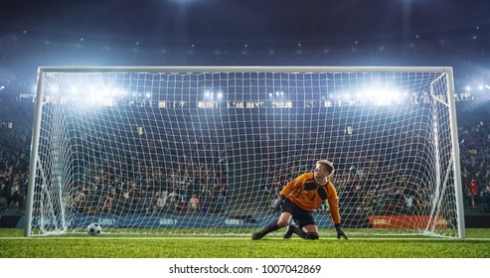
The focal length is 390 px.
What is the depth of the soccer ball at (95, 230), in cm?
693.8
